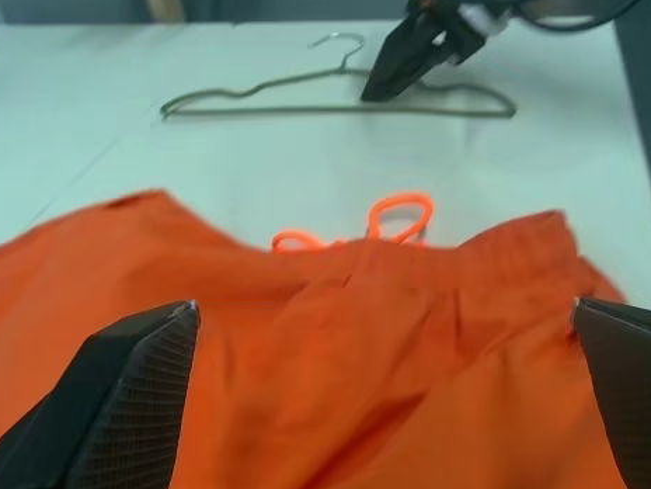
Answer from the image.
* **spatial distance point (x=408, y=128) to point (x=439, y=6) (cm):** 8.2
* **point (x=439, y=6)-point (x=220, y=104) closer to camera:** point (x=439, y=6)
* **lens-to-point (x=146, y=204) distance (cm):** 28.6
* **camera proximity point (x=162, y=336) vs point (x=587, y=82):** point (x=162, y=336)
